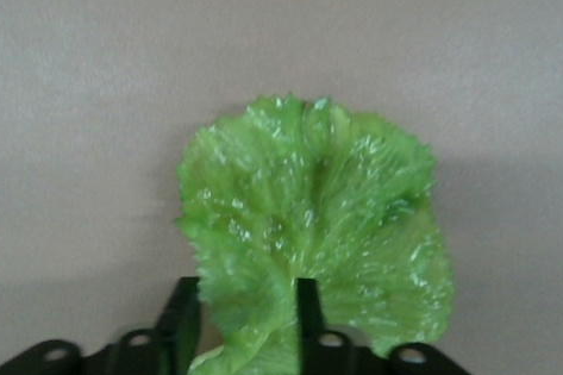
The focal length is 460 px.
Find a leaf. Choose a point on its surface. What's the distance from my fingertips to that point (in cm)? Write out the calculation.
Where the fingertips would meet: at (246, 321), depth ≈ 16.4 cm
Leaf: at (319, 201), depth ≈ 18.3 cm
Ahead = object depth − fingertip depth = 18.3 − 16.4 = 1.9 cm
Right of the fingertips ≈ 2.8 cm
Down from the fingertips ≈ -4.0 cm
Total distance = √(ahead² + right² + down²) = √(1.9² + 2.8² + (-4.0)²) = 5.2 cm
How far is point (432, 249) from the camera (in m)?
0.19
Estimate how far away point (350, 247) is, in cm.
18.7
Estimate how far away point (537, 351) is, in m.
0.21
